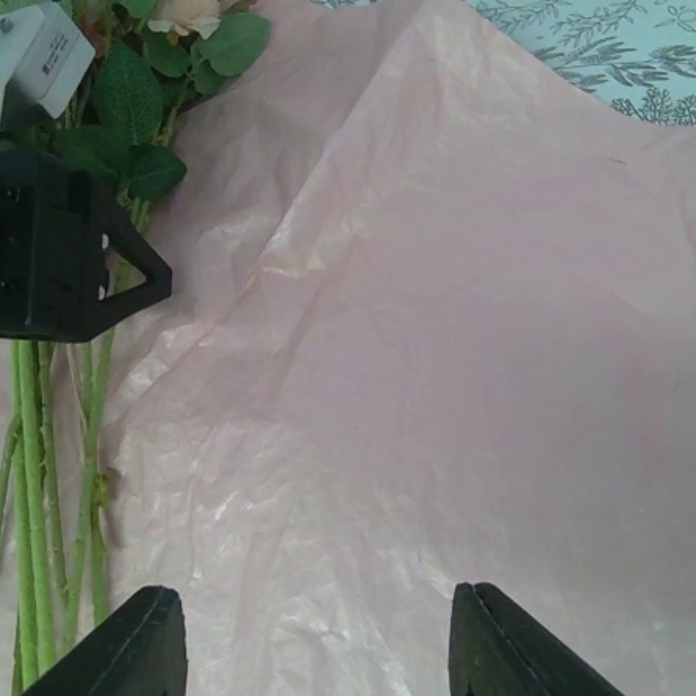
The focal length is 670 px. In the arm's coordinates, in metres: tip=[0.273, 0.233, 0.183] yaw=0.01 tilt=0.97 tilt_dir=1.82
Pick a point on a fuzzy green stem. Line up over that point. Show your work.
Fuzzy green stem: at (13, 429)
Going straight down, the gripper lands at: (488, 687)
Error right in the image ~ -0.222 m
Error up in the image ~ 0.122 m
Image right, in the arm's axes = (cos(yaw), sin(yaw)) = (cos(0.01), sin(0.01)) = (1.000, 0.010)
Image up, in the arm's axes = (-sin(yaw), cos(yaw)) = (-0.010, 1.000)
Move = error right * image right + error up * image up = -0.222 * (1.000, 0.010) + 0.122 * (-0.010, 1.000) = (-0.223, 0.120) m
New position = tip + move = (0.273, 0.233) + (-0.223, 0.120) = (0.050, 0.353) m
Length of the move = sqrt((-0.223)**2 + 0.120**2) = 0.253 m
Lined up to begin with (within 0.02 m)? 0.253 >= 0.02, so no
